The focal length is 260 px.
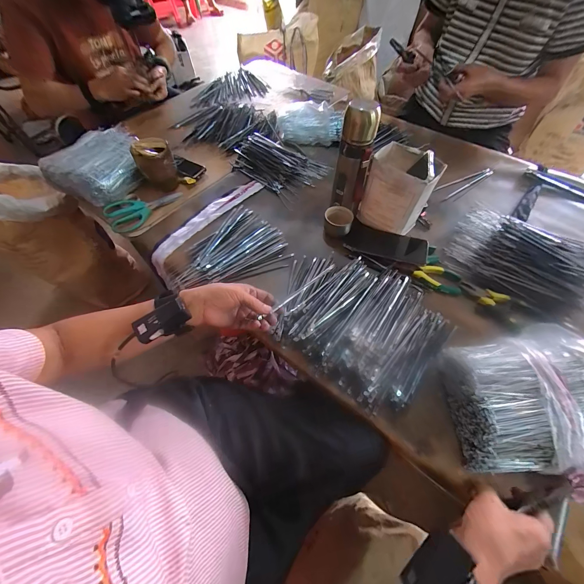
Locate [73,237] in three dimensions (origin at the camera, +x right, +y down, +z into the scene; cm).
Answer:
(-73.9, -18.4, 89.5)

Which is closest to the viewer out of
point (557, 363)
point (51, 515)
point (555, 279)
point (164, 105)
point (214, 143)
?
point (51, 515)

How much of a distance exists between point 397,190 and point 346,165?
0.368ft

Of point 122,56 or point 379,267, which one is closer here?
point 379,267

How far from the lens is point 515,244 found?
521 millimetres

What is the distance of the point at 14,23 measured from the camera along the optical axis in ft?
2.199

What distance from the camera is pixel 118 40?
2.534 feet

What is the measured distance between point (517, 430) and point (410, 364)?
5.91 inches

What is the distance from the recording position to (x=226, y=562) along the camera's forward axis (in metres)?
0.321

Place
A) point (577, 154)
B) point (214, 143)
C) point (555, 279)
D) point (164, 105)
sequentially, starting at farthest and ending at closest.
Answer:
1. point (577, 154)
2. point (164, 105)
3. point (214, 143)
4. point (555, 279)

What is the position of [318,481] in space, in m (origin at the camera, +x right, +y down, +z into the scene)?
(0.039, 0.285, 0.397)

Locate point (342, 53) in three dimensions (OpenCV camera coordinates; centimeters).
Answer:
(25.5, -120.3, 133.0)

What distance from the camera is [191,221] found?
62.7 centimetres

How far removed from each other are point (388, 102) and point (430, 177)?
0.982 meters

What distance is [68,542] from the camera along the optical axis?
0.562ft

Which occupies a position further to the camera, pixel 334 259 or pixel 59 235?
pixel 59 235

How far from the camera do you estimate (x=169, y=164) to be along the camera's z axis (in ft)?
2.078

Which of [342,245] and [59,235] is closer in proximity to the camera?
[342,245]

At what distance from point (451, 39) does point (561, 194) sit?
1.959 feet

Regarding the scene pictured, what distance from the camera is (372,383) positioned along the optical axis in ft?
1.331

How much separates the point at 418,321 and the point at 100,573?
48.9cm

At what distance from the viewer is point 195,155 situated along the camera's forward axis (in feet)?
2.575

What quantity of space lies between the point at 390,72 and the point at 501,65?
0.600m
